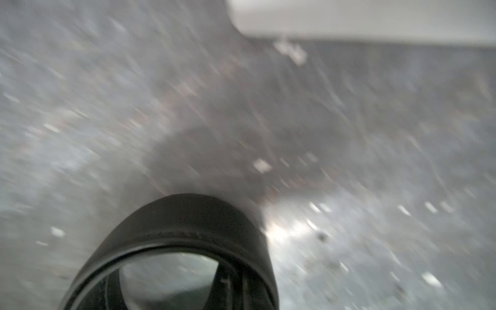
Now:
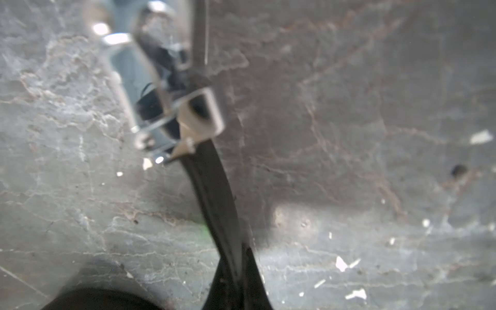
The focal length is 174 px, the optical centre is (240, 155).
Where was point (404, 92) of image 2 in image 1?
[195, 149]
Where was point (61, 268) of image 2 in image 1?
out of view
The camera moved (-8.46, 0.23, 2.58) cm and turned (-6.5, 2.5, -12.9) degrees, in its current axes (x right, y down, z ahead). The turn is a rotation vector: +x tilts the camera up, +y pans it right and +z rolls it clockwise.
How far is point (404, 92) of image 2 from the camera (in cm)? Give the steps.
In image 1: (195, 149)
Lens distortion: small
With the camera's turn undone = (195, 149) rotated by (6.5, -2.5, 12.9) degrees = (191, 118)
Shift in x = 191 - 404 = -213 px
Pixels from centre = 191 - 240 = -49 px
Depth = (focal length * move right - pixels from centre * move ahead) / shift = (174 * (-8.46) - (-49) * 2.58) / (-213) = (-1472.04 - (-126.42)) / (-213) = -1345.62 / (-213) = 6.3 cm
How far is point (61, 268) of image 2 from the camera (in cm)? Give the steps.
In image 1: out of view, so can't triangulate
Depth by eye ~ 11.2 cm
